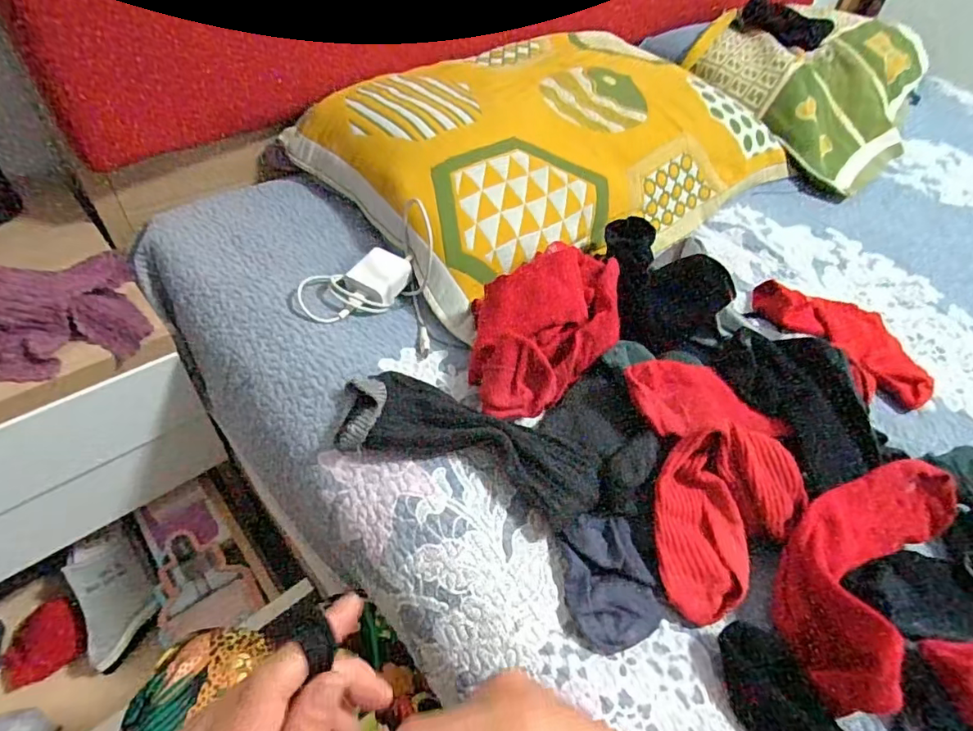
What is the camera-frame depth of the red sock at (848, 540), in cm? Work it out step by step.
Edge pixels: (910, 459), (839, 714)
Physical size parallel to the image plane: about 17.4 cm
Apparent size = sqrt((910 - 839)^2 + (714 - 459)^2) = 265 px
Focal length: about 520 px
Depth = focal length * physical size / apparent size = 520 * 17.4 / 265 = 34.1 cm
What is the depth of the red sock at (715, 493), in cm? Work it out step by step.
Edge pixels: (659, 359), (707, 626)
Physical size parallel to the image plane: about 19.9 cm
Apparent size = sqrt((707 - 659)^2 + (626 - 359)^2) = 271 px
Depth = focal length * physical size / apparent size = 520 * 19.9 / 271 = 38.2 cm
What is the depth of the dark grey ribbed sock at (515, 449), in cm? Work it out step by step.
Edge pixels: (351, 405), (598, 491)
Physical size parallel to the image plane: about 19.6 cm
Apparent size = sqrt((598 - 351)^2 + (491 - 405)^2) = 262 px
Depth = focal length * physical size / apparent size = 520 * 19.6 / 262 = 38.9 cm
